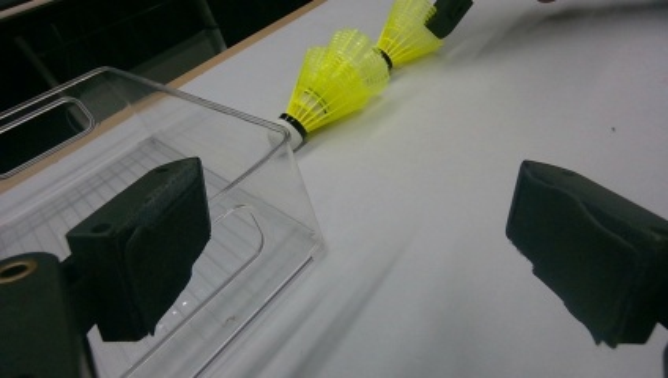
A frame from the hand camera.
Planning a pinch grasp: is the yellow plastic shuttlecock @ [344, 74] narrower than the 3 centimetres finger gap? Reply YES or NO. NO
